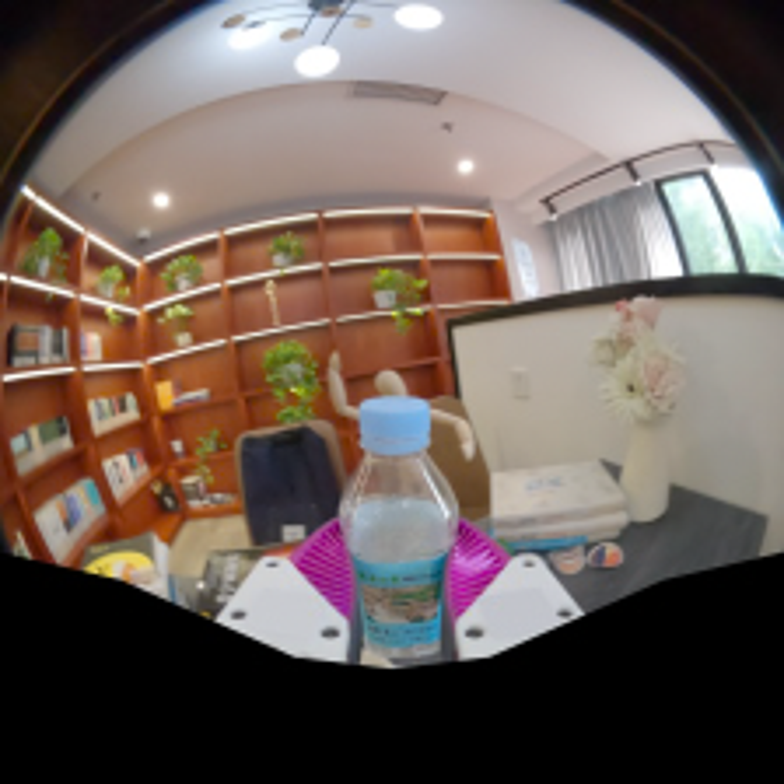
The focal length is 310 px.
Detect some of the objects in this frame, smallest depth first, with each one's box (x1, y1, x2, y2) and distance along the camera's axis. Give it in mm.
- white book stack: [490, 462, 630, 550], 394 mm
- book: [490, 462, 626, 525], 413 mm
- green potted plant: [161, 256, 203, 290], 1832 mm
- green potted plant: [158, 304, 192, 346], 1884 mm
- yellow object: [154, 382, 175, 410], 1984 mm
- green potted plant: [270, 231, 304, 266], 2042 mm
- wooden bookshelf: [0, 196, 511, 560], 2055 mm
- green potted plant: [262, 340, 322, 424], 2077 mm
- green potted plant: [192, 427, 228, 486], 2096 mm
- white flower vase: [374, 290, 396, 308], 2245 mm
- green potted plant: [371, 270, 427, 332], 2282 mm

